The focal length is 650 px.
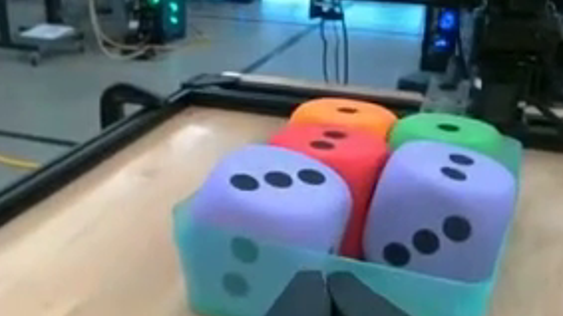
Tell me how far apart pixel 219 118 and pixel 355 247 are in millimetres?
373

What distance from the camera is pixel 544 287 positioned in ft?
1.455

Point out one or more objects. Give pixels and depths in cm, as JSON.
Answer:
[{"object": "tray", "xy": [219, 265], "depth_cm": 36.6}]

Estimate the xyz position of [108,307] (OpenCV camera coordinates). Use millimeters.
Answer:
(-108, 94, 397)

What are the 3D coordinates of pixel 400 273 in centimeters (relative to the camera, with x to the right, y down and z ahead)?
(6.2, 6.1, 33.8)

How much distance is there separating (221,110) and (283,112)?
0.251 feet

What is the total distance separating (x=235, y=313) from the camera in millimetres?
376

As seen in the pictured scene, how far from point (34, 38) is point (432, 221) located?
454.8cm

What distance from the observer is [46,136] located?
119.62 inches

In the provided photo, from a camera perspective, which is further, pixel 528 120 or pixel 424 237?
pixel 528 120

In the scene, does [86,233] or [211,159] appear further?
[211,159]

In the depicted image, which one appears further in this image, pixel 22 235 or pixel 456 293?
pixel 22 235

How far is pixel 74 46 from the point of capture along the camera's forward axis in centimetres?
479.2

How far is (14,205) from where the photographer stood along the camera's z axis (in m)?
0.507

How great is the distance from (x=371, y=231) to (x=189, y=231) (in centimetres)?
11.8

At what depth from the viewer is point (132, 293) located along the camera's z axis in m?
0.413

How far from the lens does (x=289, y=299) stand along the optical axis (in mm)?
94

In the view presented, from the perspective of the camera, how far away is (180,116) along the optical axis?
76.6cm
